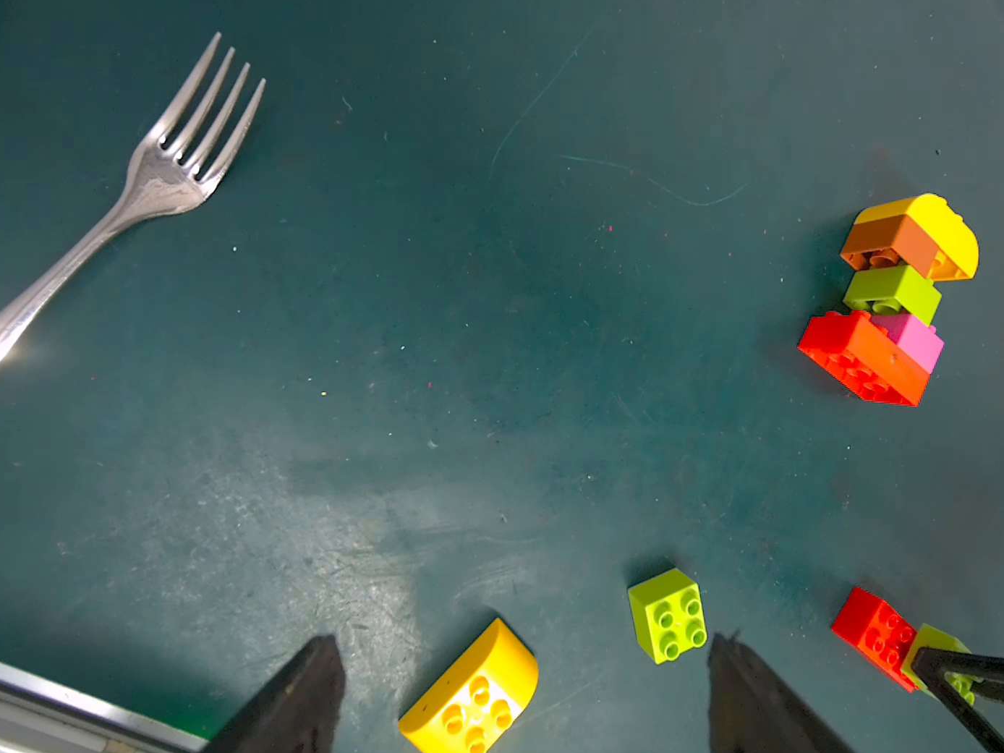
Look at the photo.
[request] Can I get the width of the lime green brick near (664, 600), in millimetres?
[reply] 35 millimetres
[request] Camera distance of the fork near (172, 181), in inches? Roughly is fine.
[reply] 7 inches
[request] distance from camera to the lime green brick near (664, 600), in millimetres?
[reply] 245 millimetres
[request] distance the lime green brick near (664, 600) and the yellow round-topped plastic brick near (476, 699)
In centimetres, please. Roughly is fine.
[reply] 10 centimetres
